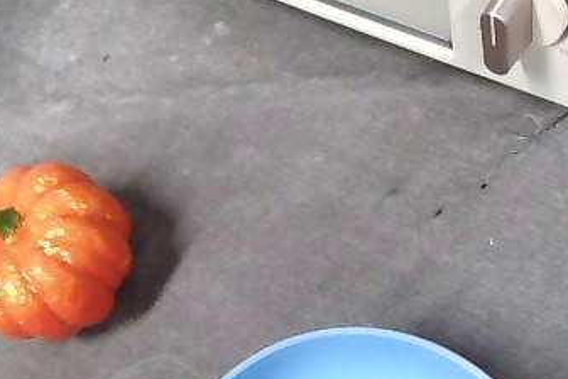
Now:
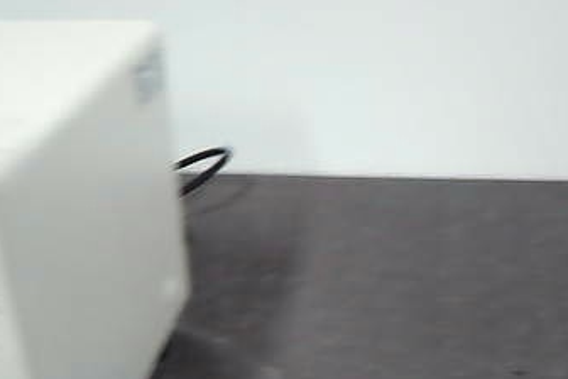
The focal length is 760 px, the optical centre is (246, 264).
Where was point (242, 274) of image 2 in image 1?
hidden
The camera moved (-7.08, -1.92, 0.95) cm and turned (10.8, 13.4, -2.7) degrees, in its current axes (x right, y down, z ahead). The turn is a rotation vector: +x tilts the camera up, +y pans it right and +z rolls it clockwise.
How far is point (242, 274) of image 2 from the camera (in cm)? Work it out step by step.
Match in image 1: hidden, so can't triangulate
Depth by eye ≈ 53.2 cm
